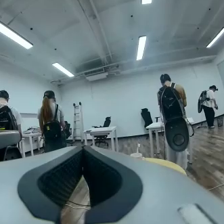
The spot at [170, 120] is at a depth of 1.47 m.
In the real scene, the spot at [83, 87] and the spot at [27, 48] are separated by 3.28 m, point to point.
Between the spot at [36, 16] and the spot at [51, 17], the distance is 0.36 m.
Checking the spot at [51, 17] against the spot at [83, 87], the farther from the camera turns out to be the spot at [83, 87].
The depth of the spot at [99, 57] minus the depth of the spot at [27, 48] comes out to 2.17 m.
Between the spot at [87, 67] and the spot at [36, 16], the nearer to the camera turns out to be the spot at [36, 16].
